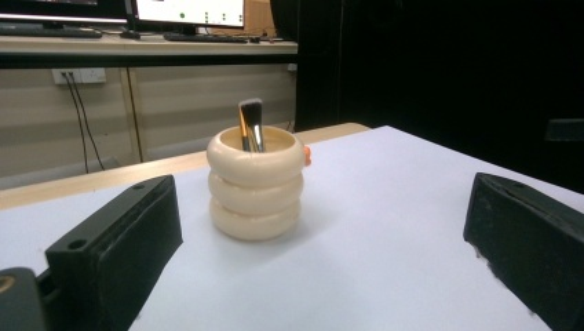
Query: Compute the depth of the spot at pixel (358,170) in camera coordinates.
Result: 48.6 cm
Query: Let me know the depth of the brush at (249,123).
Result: 33.2 cm
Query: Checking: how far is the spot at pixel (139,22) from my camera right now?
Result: 151.5 cm
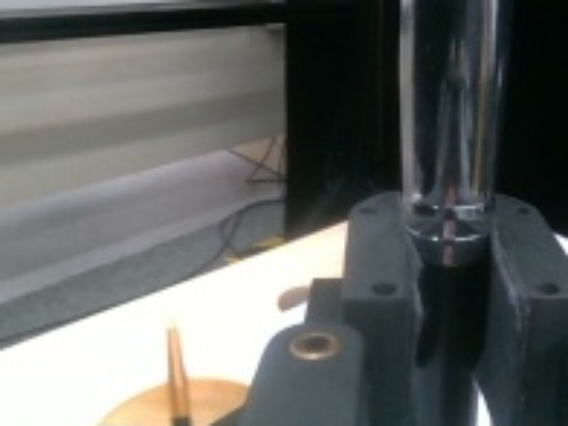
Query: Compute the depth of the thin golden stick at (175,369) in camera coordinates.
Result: 25.7 cm
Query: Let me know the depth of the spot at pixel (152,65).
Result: 159.4 cm
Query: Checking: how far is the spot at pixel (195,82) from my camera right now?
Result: 169.9 cm
